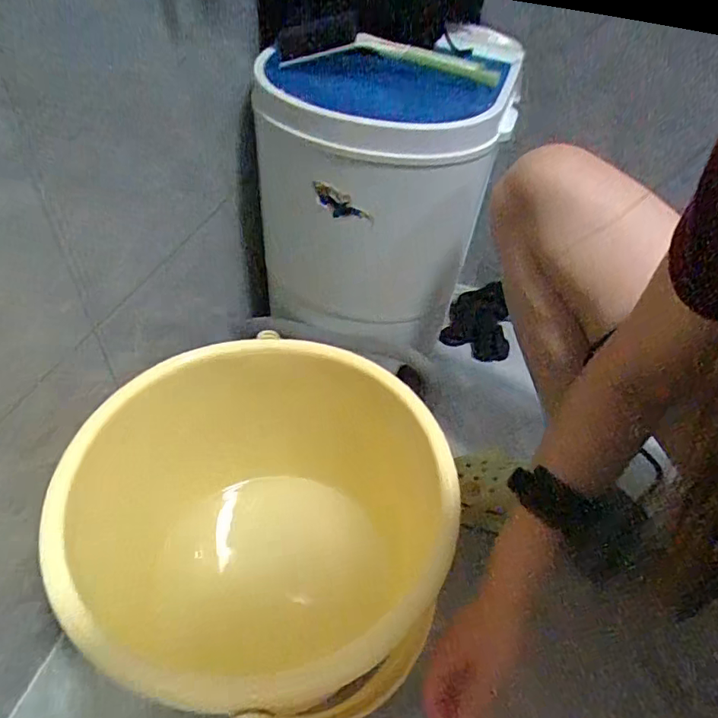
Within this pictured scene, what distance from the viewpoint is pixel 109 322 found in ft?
1.871

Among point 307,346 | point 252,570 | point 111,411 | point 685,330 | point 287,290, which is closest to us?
point 685,330

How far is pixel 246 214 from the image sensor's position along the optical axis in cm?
59.7

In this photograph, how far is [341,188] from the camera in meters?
0.569

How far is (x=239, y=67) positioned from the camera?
49.9 cm

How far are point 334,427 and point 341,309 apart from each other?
18.6cm

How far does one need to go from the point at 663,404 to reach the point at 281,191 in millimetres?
430

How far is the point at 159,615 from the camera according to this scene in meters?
0.600

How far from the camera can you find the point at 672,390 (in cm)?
40.0

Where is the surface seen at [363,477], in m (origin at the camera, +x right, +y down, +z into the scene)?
(0.006, 0.155, 0.676)

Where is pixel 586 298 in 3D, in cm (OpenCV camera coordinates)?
(25.8, -6.9, 58.7)

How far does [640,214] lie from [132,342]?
0.591 metres

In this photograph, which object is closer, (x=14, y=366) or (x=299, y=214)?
(x=14, y=366)

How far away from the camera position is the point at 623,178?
21.32 inches

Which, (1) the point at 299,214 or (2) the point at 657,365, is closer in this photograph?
(2) the point at 657,365

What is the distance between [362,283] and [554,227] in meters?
0.251

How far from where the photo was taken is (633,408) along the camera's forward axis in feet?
1.354

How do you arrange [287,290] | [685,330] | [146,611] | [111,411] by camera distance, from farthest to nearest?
[287,290]
[146,611]
[111,411]
[685,330]

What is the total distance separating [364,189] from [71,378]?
0.353m

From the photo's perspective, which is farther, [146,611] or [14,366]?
[146,611]

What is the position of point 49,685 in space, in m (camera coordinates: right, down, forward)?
(-0.313, 0.330, 0.522)

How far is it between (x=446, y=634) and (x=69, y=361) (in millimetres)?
417

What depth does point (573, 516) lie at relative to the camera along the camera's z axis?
1.441ft
